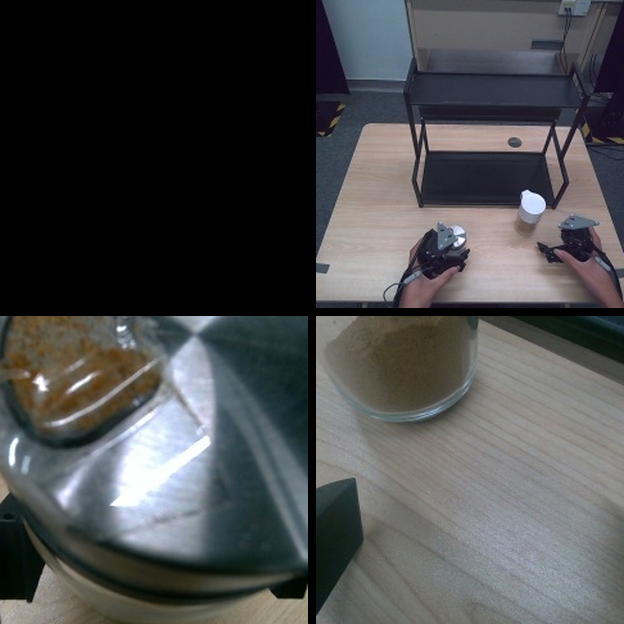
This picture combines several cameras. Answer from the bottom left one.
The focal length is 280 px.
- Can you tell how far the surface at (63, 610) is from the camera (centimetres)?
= 7.9
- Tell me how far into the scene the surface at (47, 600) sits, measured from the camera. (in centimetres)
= 8.0
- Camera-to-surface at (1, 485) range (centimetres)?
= 10.7
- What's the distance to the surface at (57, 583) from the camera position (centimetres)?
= 8.1
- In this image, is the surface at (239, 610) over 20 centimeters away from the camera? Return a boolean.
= False
